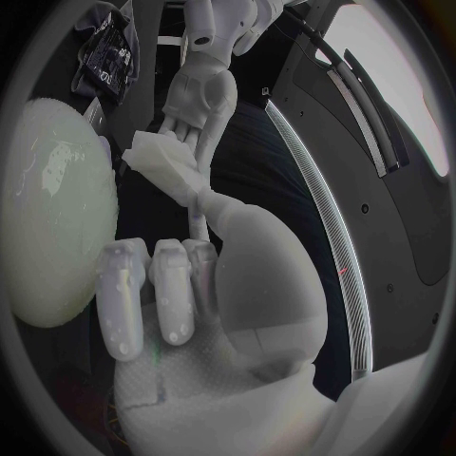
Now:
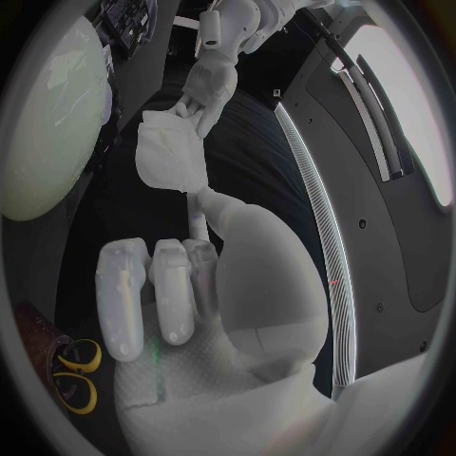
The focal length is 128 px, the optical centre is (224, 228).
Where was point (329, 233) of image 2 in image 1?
[333, 223]
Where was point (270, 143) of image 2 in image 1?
[265, 145]
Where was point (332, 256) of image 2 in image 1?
[338, 245]
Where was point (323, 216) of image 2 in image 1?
[325, 206]
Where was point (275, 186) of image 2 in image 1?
[276, 188]
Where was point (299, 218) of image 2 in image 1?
[302, 214]
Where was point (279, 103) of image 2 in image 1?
[269, 100]
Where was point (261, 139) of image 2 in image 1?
[256, 142]
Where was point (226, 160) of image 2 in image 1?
[225, 172]
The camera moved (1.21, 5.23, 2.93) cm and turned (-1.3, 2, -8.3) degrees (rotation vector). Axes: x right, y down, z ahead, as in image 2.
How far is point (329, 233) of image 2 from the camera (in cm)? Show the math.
Match in image 1: (333, 223)
Lens distortion: too large to triangulate
Estimated depth ≈ 104.8 cm
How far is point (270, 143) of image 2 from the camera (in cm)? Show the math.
Match in image 1: (265, 145)
Lens distortion: too large to triangulate
Estimated depth ≈ 138.0 cm
